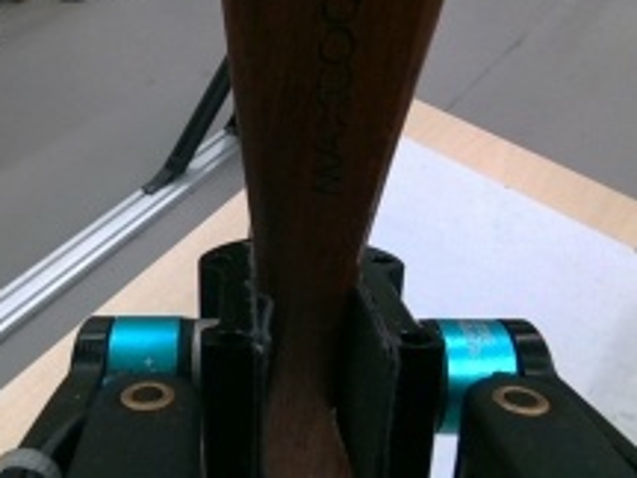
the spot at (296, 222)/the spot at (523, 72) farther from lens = spot at (523, 72)
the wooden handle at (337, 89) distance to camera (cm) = 6.9
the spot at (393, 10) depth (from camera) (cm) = 6.4
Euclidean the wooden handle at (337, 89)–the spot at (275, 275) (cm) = 3.0
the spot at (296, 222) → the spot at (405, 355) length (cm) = 2.1
